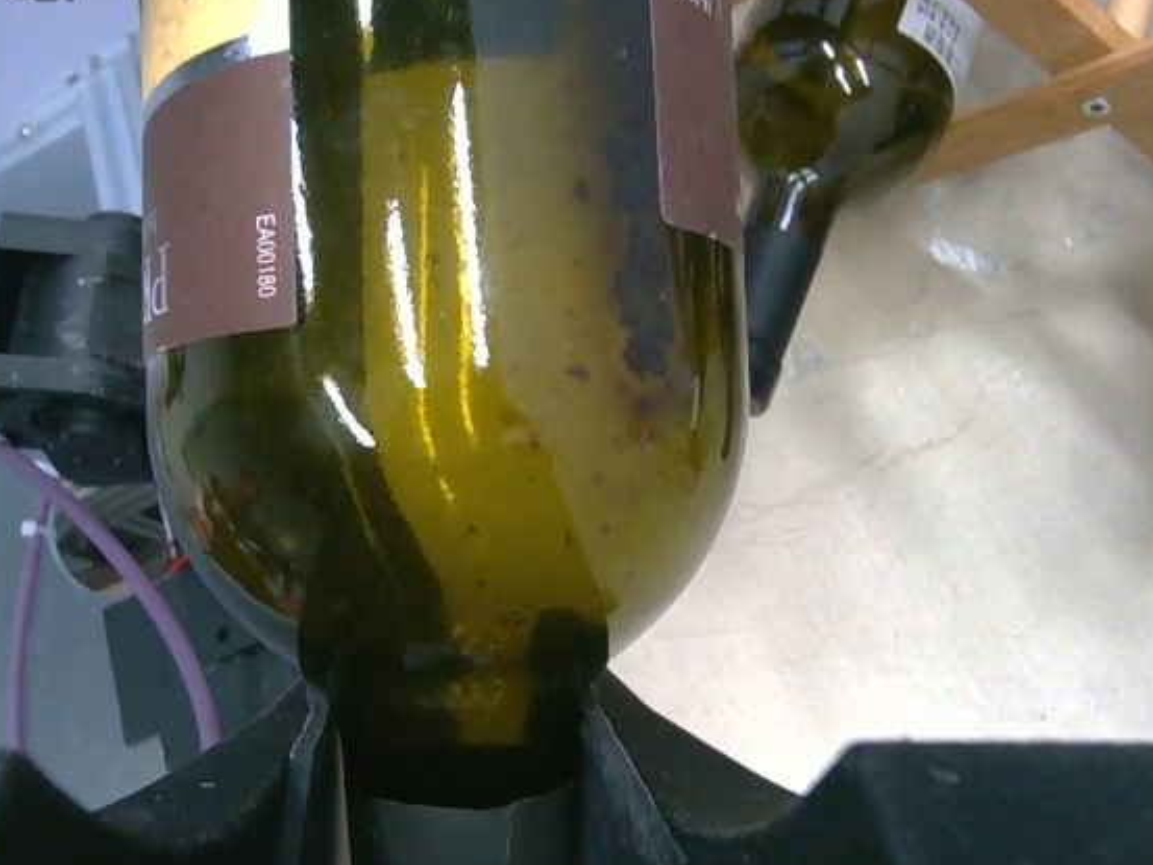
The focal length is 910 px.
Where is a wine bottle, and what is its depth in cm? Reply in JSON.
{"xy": [447, 305], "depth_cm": 9.2}
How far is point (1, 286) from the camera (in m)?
0.310
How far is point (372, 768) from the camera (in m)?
0.102
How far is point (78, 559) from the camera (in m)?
0.434
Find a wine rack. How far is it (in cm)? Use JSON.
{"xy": [1129, 78], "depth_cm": 25.7}
